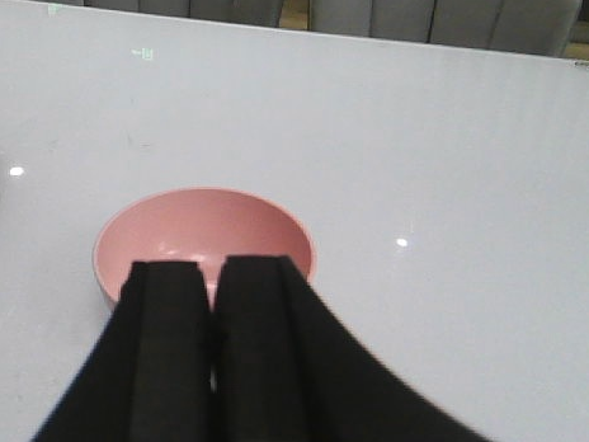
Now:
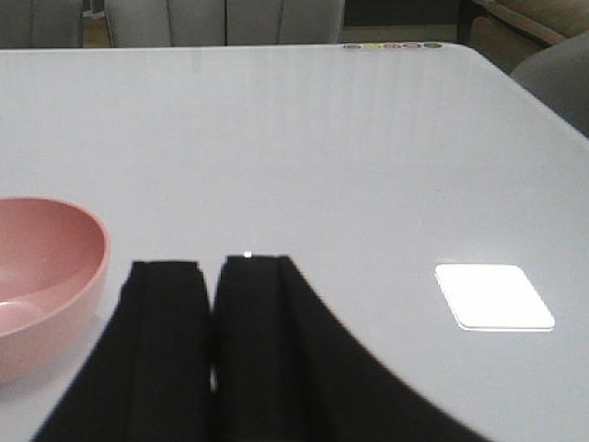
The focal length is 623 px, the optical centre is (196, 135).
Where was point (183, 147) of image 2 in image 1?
[381, 156]
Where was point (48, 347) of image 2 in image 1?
hidden
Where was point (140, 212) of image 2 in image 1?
[333, 218]
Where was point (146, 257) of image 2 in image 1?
[337, 267]
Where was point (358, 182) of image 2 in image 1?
[576, 231]
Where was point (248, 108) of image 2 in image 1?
[455, 122]
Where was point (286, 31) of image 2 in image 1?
[502, 29]
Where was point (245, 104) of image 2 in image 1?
[453, 117]
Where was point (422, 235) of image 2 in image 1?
out of view
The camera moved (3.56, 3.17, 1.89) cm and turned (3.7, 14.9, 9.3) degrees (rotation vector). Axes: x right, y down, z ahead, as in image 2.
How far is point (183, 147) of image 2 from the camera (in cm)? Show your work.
Match in image 1: (381, 156)
Lens distortion: small
Without the rotation = (381, 156) rotated by (-3.7, -14.9, -9.3) degrees = (219, 179)
Disparity in x = 219 − 183 = 36 px
Pixels from centre = 219 − 196 = 23 px
Depth = (focal length × move right − pixels from centre × move ahead) / disparity = (623 × 3.56 − 23 × 1.89) / 36 = (2217.88 − 43.47) / 36 = 2174.41 / 36 = 60.4 cm
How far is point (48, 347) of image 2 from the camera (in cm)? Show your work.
Match in image 1: hidden, so can't triangulate
Estimated depth ≈ 30.4 cm
